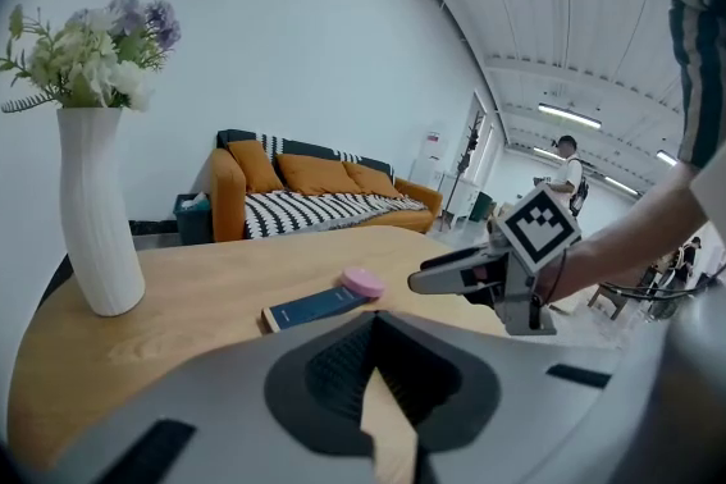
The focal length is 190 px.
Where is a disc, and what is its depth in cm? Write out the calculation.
Pixel: (363, 283)
Opposite edges: (342, 271), (383, 293)
Apparent size = √((383 − 342)² + (293 − 271)²) = 47 px
Physical size ≈ 7.7 cm
Depth = focal length × physical size / apparent size = 190 × 7.7 / 47 = 31.1 cm
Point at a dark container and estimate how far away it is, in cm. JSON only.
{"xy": [192, 214], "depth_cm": 67.4}
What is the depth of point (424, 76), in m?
1.81
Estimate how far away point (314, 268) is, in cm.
35.9
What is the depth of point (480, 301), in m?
0.21
